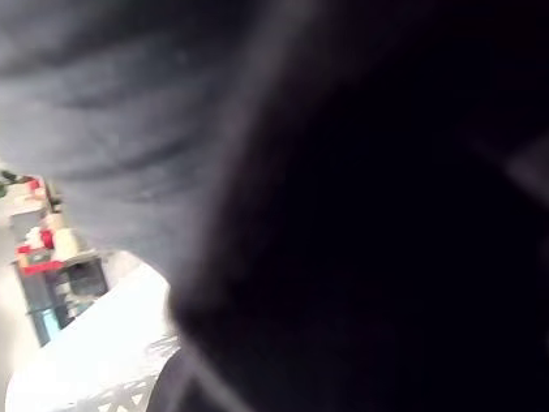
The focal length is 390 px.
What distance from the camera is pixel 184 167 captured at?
0.062 metres

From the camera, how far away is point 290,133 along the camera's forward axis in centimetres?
6.4

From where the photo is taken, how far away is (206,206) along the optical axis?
67 millimetres

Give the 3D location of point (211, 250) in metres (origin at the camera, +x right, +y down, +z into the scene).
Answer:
(-0.011, 0.008, 0.071)

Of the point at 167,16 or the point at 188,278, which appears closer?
the point at 167,16

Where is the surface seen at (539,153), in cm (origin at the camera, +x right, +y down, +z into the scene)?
(4.5, -0.9, 6.8)

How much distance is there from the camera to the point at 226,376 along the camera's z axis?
2.64 inches

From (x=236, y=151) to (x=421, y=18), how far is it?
0.107 ft

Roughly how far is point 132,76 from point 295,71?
2.2 cm

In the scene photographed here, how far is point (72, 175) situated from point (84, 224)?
14 millimetres

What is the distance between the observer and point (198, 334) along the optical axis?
0.230 feet

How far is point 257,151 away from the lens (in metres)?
0.064

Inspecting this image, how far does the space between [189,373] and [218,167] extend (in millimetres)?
50

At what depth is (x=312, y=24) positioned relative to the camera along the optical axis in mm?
55

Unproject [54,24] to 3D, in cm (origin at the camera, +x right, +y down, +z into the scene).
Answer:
(-2.6, -2.2, 5.0)

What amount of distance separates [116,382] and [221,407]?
0.093m

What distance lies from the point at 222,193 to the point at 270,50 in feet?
0.074

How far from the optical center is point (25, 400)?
14.6 centimetres

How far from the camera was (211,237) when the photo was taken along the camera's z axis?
7.0cm
